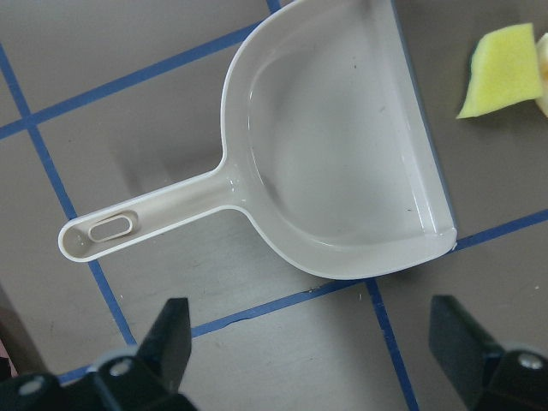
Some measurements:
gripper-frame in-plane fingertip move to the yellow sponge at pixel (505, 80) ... 0.158 m right, 0.101 m up
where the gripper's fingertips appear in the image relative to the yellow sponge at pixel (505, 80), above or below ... below
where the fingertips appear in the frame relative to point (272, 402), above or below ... above
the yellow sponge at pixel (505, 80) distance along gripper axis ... 0.176 m
